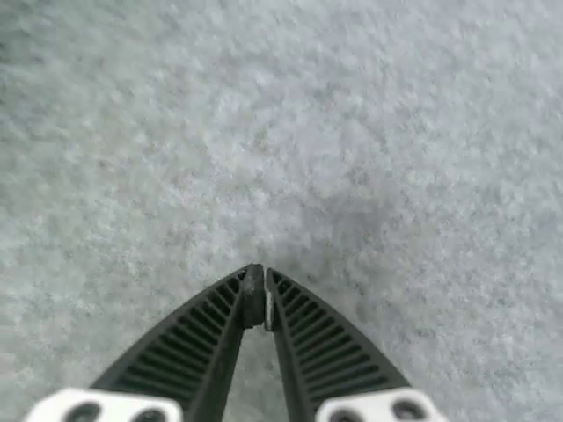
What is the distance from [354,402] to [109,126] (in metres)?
0.162

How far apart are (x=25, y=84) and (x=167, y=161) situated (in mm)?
70

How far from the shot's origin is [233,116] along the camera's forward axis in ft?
0.666

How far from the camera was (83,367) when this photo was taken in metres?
0.149

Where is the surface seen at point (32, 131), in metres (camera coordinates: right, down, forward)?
(-0.111, -0.034, 0.171)

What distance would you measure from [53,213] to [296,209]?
0.347ft

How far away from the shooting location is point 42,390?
14.3cm

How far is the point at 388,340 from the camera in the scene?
187mm

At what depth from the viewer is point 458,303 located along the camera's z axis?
0.674ft

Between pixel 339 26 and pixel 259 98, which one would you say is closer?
pixel 259 98

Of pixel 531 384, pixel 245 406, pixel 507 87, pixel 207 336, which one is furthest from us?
pixel 507 87

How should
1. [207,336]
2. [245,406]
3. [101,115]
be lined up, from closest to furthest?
[207,336] < [245,406] < [101,115]

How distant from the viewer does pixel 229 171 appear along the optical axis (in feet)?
0.630

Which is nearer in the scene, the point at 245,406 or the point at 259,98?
the point at 245,406

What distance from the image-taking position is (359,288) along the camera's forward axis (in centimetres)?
19.2

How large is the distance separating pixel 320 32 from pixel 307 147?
0.079 m

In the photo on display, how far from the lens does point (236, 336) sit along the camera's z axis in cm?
10.9

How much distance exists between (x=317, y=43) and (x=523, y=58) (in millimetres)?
164

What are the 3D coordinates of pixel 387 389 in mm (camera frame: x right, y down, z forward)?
(19, 35, 78)

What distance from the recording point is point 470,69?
10.57 inches

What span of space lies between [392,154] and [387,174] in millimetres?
14

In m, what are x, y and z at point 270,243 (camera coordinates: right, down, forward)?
(-0.009, 0.015, 0.186)

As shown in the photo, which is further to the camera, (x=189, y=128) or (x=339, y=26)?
(x=339, y=26)
